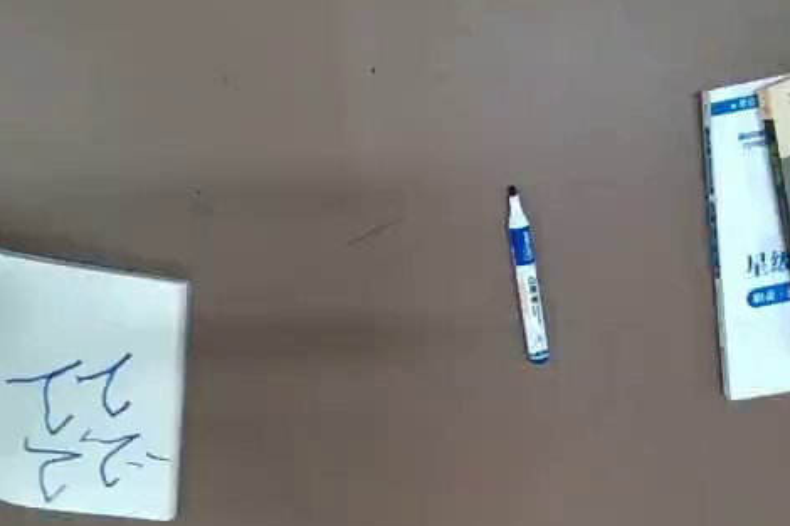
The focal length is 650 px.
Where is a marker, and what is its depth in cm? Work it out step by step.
Position in the image: (531, 315)
Opposite edges: (512, 185), (539, 361)
Span in the image = sqrt((539 - 512)^2 + (361 - 185)^2) = 178 px
True span: about 13.5 cm
Depth = focal length * true span / span in the image = 650 * 13.5 / 178 = 49.3 cm
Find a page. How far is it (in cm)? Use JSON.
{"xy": [91, 340], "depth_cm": 50.3}
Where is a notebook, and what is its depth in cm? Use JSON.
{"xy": [763, 358], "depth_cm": 50.7}
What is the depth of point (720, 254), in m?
0.483
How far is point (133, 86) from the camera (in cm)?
45.4
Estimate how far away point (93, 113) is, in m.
0.459
